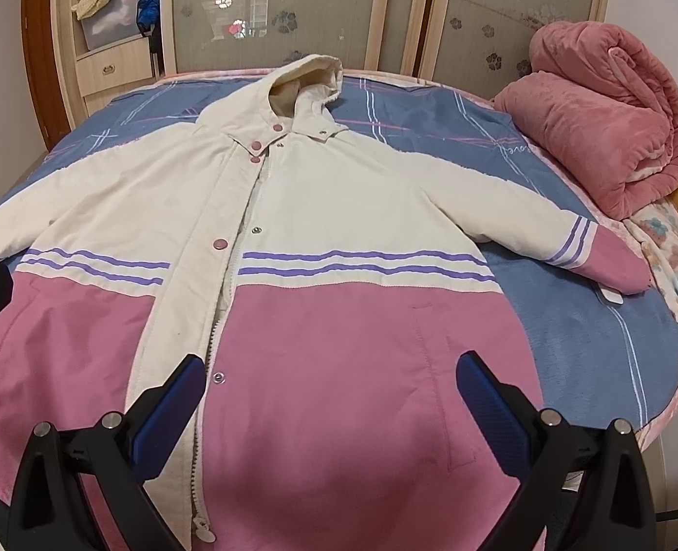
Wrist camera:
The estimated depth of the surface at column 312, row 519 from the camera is 15 cm.
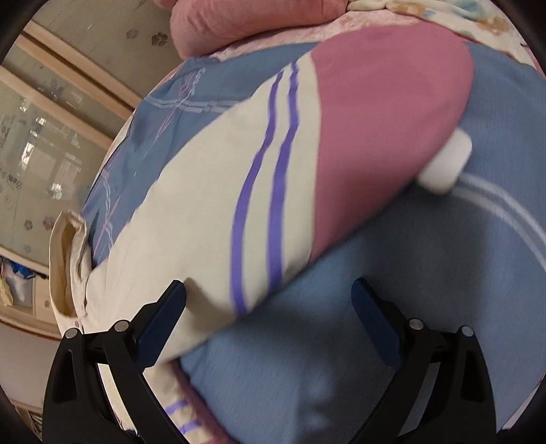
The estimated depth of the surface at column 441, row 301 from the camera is 7 cm.
